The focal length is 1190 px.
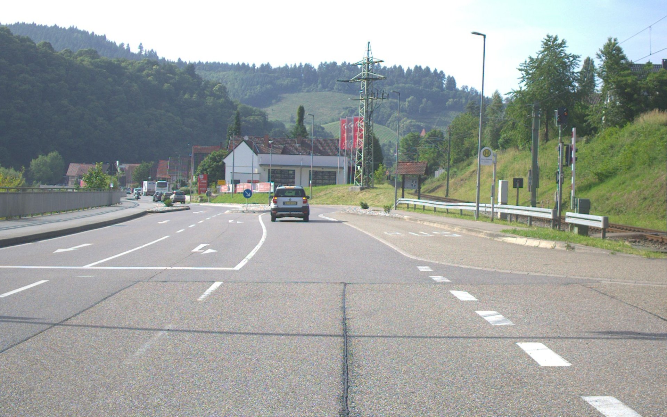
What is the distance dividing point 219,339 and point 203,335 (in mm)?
430

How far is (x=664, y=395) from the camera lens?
8.94m

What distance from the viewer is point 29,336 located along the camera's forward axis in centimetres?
1186

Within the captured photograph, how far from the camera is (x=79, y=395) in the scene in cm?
865

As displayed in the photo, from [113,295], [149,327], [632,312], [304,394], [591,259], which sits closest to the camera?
[304,394]

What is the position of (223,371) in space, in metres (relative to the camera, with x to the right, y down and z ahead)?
(-0.89, 1.37, 9.87)

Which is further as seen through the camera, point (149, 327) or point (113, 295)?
point (113, 295)

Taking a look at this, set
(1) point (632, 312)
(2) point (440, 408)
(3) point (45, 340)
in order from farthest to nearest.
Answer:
(1) point (632, 312) > (3) point (45, 340) > (2) point (440, 408)

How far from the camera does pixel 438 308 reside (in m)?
15.3

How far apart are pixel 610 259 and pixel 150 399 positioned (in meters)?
18.4

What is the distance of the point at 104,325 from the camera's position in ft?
42.5

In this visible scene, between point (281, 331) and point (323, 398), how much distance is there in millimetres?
4025

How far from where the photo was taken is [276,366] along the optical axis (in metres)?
10.3

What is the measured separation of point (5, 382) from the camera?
919cm

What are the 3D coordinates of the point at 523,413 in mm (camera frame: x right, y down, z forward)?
(1321, 1430, 8189)

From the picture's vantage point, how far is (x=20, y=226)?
37560mm

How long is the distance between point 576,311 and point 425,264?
917 cm

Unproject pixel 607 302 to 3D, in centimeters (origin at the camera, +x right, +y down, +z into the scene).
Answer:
(372, 132, 1602)

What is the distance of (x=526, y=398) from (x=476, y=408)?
1.91 ft

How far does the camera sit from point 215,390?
29.3ft

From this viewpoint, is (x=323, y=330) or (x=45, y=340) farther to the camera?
(x=323, y=330)

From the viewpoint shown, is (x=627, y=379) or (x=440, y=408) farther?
(x=627, y=379)

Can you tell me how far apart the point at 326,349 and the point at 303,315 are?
3060 millimetres
